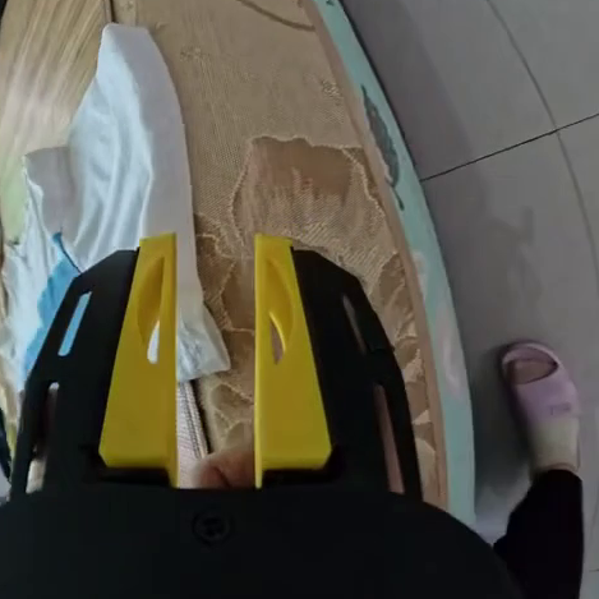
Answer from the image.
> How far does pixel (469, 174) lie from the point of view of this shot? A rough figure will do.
Roughly 66 cm from the viewpoint.
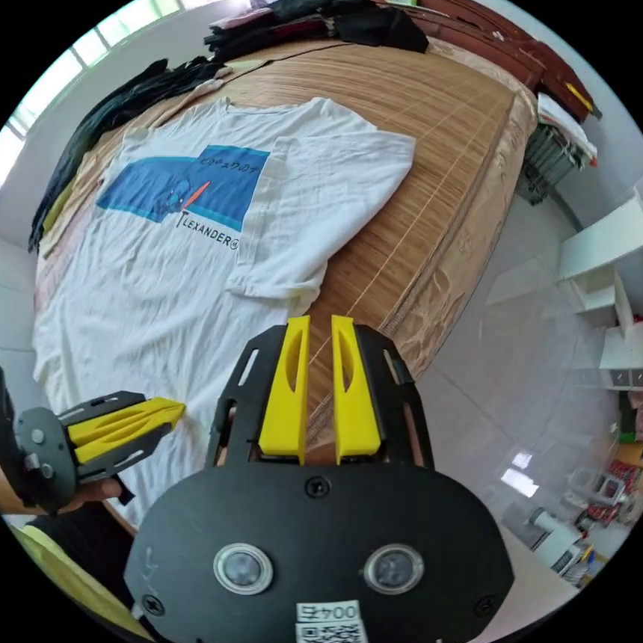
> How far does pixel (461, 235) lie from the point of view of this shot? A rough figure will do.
Roughly 23 cm from the viewpoint.
